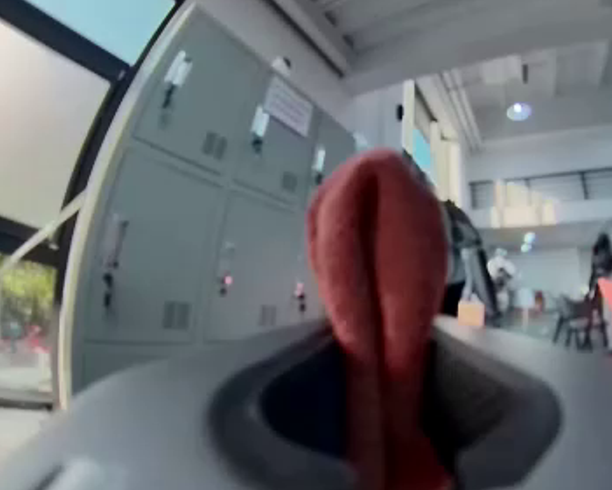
The surface at (581, 9) from the cloth at (378, 265), distance? [inches] Leave out the unit.
78.9
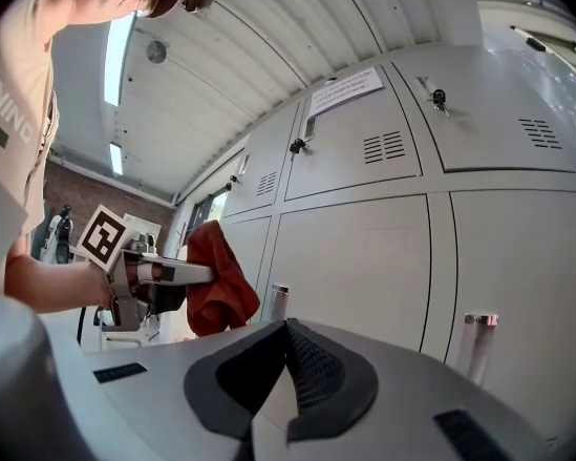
The doors at (359, 254) from the cloth at (219, 276), distance? [inches] Leave out the unit.
7.7
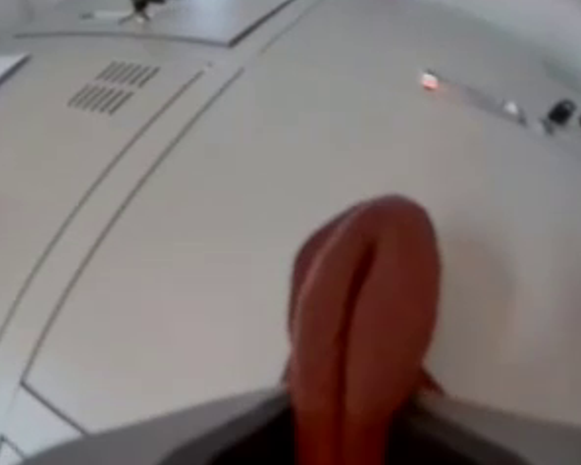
The door at (191, 246) from the surface at (348, 81), distance? [inches] Leave out the unit.
7.1
